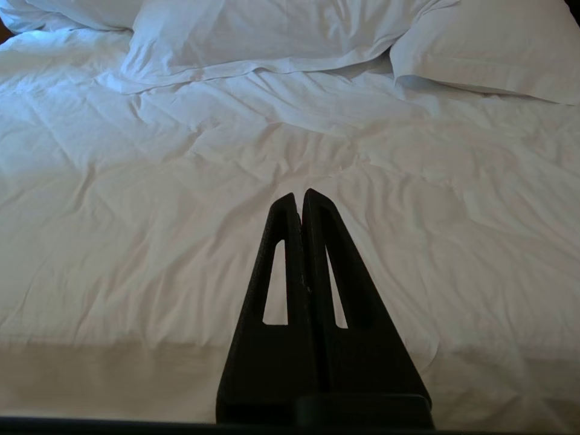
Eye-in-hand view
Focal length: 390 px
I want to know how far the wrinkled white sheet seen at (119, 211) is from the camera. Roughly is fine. About 22 inches.
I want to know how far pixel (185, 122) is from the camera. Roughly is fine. About 29 inches.
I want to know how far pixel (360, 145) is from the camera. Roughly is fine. About 28 inches.
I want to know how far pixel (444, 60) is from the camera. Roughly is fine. About 31 inches.
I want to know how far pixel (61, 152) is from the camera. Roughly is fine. About 26 inches.
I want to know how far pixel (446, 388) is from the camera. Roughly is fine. About 18 inches.
